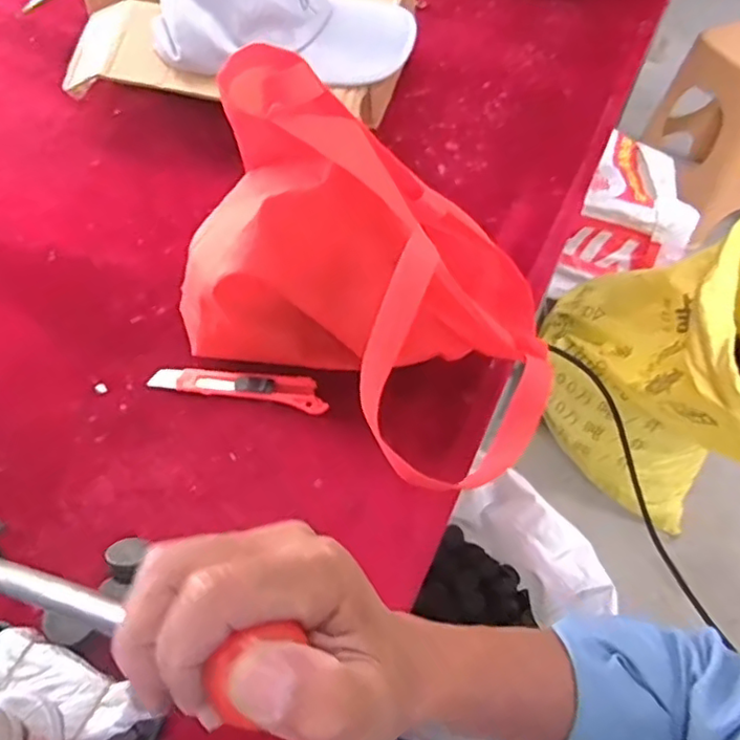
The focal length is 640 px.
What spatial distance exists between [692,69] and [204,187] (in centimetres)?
143.8

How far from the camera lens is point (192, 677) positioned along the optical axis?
8.06 inches

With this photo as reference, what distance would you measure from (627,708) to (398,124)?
0.706 metres

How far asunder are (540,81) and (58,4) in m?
0.696

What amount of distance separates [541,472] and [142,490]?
993 millimetres

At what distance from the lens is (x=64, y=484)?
1.724 ft

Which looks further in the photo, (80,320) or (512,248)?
(512,248)

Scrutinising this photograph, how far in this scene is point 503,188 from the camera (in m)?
0.780

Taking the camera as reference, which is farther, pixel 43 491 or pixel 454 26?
pixel 454 26

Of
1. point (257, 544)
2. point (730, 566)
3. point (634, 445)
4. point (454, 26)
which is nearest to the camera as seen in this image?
point (257, 544)

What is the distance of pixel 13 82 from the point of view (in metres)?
0.837

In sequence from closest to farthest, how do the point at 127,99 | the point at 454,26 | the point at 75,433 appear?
the point at 75,433 → the point at 127,99 → the point at 454,26

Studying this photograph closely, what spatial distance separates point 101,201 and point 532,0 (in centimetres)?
76.8

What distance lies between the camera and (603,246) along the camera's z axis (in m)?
1.374

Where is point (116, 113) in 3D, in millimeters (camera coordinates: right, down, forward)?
(-320, -324, 814)

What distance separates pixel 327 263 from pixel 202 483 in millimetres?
211

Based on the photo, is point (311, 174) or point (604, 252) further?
point (604, 252)

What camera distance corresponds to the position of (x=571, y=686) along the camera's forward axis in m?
0.321

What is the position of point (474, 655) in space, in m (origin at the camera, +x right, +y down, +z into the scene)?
(0.047, 0.129, 0.291)

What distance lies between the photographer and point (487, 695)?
284mm

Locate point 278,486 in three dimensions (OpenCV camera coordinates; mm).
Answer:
(-77, 98, 538)

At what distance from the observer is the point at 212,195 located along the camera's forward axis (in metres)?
0.732

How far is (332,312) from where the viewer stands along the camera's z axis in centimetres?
54.1
